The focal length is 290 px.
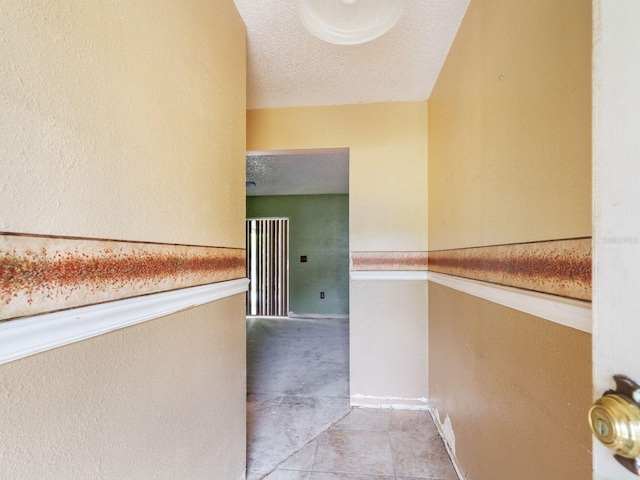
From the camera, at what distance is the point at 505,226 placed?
1.03m

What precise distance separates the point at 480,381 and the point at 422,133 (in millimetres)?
1762

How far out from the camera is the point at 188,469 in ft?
3.19

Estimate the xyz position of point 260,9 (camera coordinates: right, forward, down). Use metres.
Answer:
(-0.29, 1.42, -1.13)

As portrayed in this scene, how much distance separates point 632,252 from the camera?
0.33 metres

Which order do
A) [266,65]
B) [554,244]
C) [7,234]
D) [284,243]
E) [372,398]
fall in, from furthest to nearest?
[284,243], [372,398], [266,65], [554,244], [7,234]

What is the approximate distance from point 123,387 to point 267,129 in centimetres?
210

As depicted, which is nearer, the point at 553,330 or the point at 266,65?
the point at 553,330

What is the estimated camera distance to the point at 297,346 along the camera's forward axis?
3.88 meters

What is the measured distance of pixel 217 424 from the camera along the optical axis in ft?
3.91

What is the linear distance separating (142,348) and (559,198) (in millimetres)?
1156

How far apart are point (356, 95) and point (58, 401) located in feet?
7.53

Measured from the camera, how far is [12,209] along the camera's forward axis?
0.47 m

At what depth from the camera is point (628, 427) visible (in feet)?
1.03

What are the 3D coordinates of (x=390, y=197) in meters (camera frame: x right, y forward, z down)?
(0.56, 2.30, -0.34)

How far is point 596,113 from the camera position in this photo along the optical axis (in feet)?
1.24

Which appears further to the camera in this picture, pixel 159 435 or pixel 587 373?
pixel 159 435

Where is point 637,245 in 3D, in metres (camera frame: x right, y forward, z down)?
(0.36, 0.33, 0.01)

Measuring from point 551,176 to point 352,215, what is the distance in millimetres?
1606

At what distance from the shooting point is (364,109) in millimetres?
2312

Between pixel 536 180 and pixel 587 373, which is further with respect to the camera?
pixel 536 180

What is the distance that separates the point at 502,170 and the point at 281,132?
1.76 m

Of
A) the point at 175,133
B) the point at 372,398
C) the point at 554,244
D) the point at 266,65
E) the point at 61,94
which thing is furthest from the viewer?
the point at 372,398
